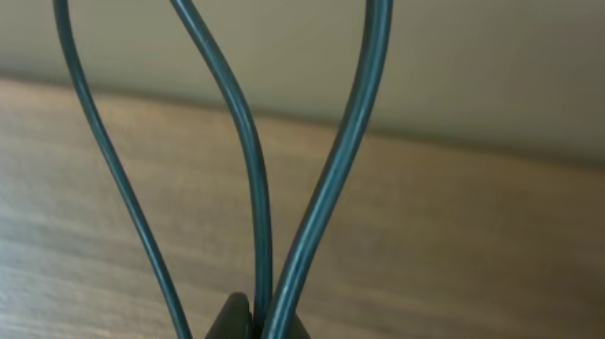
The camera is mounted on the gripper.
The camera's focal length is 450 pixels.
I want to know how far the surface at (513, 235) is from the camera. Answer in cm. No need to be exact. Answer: Estimated at 30 cm.
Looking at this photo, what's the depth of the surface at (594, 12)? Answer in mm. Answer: About 206 mm.
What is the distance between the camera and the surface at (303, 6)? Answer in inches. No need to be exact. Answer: Depth: 8 in.
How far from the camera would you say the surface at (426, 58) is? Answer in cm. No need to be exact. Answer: Somewhere near 24 cm.
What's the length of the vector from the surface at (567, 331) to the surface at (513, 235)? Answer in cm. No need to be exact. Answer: About 6 cm, straight-line.
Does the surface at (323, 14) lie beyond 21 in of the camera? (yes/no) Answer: no
